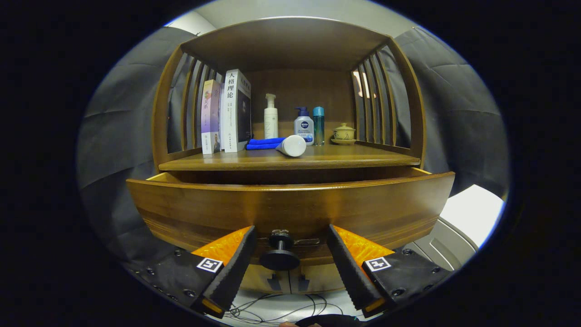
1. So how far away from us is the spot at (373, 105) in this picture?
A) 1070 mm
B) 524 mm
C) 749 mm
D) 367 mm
D)
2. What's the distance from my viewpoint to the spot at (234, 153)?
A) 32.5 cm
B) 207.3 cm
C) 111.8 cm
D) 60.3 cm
A)
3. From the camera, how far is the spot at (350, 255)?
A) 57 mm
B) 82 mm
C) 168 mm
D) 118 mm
B)
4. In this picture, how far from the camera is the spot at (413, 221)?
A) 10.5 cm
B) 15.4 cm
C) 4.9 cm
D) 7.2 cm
B)
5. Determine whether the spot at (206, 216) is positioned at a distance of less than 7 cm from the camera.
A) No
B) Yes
A)
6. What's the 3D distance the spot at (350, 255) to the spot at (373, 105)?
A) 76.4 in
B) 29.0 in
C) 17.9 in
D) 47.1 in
C)
